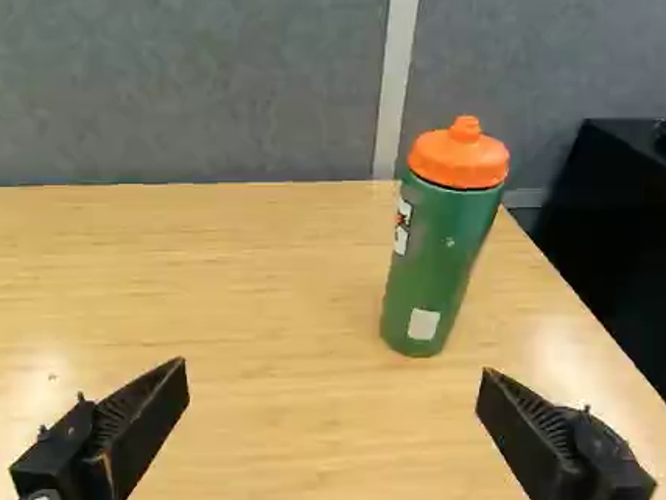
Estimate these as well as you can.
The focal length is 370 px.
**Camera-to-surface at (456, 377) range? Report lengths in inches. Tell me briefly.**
13.2 in.

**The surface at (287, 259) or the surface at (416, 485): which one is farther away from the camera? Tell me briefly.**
The surface at (287, 259) is the more distant one.

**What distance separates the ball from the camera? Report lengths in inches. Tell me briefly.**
I don't see any ball in this image.

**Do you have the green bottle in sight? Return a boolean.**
true

